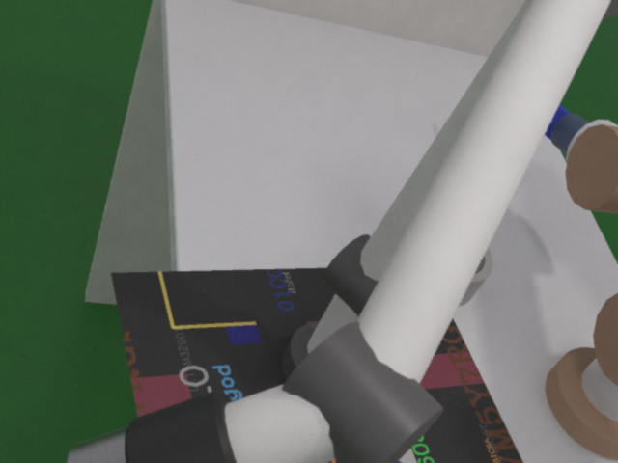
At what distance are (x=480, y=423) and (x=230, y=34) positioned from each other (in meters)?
0.68

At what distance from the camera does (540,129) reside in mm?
503

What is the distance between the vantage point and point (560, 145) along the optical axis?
104.6 centimetres

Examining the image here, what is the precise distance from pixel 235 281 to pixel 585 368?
409mm

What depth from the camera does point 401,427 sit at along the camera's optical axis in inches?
16.38

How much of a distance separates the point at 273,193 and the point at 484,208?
568 millimetres

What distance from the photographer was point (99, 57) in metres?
2.38

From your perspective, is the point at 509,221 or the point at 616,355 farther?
the point at 509,221

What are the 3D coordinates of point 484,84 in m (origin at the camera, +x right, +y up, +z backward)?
(0.131, 0.110, -0.620)

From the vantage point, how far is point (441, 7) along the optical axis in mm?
1358

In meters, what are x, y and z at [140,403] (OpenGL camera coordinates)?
(-0.155, -0.159, -0.765)

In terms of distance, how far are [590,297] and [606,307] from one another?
0.22 m

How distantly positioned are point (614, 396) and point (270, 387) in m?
0.37

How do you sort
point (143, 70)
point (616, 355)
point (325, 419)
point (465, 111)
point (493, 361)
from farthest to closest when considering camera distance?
point (143, 70) → point (493, 361) → point (616, 355) → point (465, 111) → point (325, 419)

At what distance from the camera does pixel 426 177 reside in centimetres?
66.9

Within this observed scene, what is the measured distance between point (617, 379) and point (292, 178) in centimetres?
45.0

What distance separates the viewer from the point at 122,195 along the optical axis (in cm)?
157.0

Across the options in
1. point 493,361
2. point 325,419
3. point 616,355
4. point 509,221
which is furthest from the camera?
point 509,221

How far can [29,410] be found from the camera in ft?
5.17

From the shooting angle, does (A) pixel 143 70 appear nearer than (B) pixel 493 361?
No

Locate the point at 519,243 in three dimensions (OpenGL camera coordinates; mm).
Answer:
(284, -16, -1117)

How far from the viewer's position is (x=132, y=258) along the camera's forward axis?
170.8 centimetres
